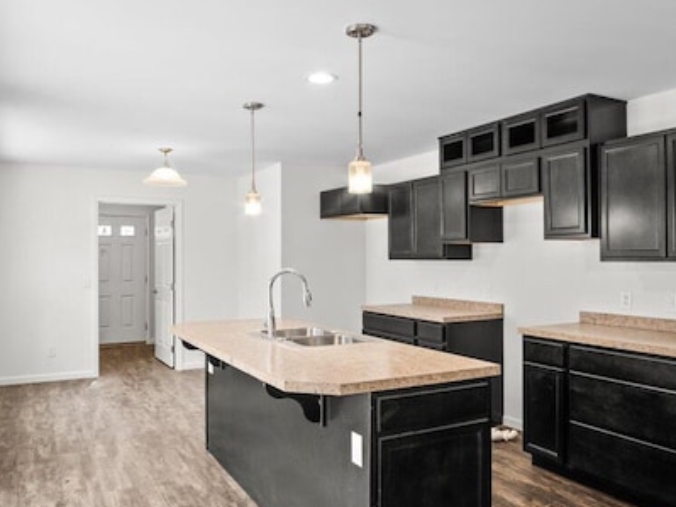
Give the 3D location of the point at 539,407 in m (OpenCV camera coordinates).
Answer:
(1.28, 0.98, 3.98)

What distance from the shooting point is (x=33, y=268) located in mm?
6994

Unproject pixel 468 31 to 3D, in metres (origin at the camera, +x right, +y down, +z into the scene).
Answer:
(0.60, -1.03, 2.92)

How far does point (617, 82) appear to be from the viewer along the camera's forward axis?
3.70m

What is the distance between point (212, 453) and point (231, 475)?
0.47 meters

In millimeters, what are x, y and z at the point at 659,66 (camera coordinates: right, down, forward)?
(1745, -1009, 3416)

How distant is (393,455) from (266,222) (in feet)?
16.0

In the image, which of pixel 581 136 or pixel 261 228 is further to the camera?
pixel 261 228

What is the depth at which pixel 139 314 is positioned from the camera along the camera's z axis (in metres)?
10.4

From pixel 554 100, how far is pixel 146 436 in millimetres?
3843

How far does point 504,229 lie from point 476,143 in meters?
0.76

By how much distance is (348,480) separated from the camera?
255cm

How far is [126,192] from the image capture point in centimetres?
744

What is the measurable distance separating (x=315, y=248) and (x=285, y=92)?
9.80 ft

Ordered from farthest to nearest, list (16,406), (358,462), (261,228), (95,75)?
(261,228) > (16,406) > (95,75) > (358,462)

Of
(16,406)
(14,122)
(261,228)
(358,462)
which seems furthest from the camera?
(261,228)

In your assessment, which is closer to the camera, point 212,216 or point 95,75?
point 95,75

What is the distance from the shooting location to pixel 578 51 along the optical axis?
10.5ft

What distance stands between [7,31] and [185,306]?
199 inches

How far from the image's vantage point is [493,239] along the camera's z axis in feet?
16.8

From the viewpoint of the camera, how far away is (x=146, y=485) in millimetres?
3829

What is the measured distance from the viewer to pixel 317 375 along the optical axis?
2.46 meters

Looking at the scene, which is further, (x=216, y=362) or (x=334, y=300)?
(x=334, y=300)
